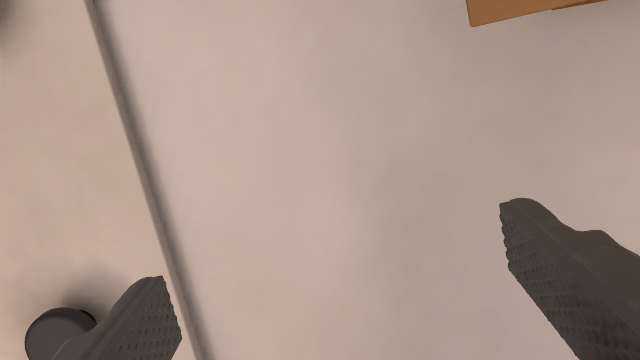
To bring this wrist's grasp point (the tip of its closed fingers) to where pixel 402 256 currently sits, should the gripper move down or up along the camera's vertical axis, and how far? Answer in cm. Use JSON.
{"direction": "down", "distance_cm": 2.8}

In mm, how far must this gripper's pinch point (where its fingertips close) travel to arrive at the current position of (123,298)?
66

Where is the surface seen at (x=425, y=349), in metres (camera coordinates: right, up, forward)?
(0.084, -0.135, 0.444)

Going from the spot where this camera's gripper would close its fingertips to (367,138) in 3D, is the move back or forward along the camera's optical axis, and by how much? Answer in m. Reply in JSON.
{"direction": "forward", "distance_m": 0.224}

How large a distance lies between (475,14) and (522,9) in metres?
0.02

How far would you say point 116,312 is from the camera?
0.16 meters

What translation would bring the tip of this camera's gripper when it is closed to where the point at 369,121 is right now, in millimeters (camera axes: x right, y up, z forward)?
(31, 73, 221)

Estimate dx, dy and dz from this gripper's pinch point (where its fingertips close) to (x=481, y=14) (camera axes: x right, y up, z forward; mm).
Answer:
(62, 99, 49)

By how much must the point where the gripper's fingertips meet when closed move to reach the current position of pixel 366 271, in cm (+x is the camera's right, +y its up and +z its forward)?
(3.1, -4.0, 24.8)

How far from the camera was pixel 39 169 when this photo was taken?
0.40 meters

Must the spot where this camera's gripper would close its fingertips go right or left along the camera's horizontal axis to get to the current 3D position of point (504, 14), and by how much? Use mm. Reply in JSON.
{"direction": "right", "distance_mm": 71}

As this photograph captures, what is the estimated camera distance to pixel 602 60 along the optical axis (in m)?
0.39

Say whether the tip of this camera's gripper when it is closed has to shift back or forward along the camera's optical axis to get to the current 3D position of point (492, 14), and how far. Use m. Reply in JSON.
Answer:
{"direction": "forward", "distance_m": 0.048}

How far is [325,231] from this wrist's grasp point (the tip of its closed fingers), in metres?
0.24

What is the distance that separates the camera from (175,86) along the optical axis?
40.3cm

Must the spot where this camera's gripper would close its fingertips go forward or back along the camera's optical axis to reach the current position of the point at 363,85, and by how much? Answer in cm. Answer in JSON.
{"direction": "forward", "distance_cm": 21.6}

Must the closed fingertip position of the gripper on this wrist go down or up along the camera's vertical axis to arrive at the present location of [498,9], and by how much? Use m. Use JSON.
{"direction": "up", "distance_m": 0.101}

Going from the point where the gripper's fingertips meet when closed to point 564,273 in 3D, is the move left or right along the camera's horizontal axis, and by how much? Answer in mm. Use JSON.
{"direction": "right", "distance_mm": 50}
